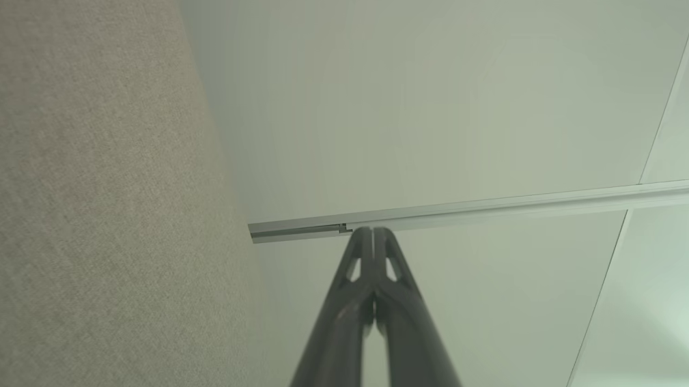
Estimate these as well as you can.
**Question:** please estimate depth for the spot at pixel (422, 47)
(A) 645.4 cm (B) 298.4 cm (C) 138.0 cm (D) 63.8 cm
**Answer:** D

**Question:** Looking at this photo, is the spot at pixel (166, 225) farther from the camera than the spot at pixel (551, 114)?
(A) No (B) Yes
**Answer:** A

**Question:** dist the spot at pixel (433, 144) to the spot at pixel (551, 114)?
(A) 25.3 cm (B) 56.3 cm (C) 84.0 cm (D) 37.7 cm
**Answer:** A

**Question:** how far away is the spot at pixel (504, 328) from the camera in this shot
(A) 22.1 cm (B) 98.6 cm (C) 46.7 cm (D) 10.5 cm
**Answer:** B

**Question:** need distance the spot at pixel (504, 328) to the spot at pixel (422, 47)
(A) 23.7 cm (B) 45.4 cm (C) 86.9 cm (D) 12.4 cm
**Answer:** C

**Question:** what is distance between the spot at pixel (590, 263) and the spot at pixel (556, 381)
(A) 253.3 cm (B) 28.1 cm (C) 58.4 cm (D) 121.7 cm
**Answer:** C

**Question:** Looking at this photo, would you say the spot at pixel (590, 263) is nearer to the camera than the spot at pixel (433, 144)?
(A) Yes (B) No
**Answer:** B

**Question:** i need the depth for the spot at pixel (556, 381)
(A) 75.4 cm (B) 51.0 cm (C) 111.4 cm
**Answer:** C

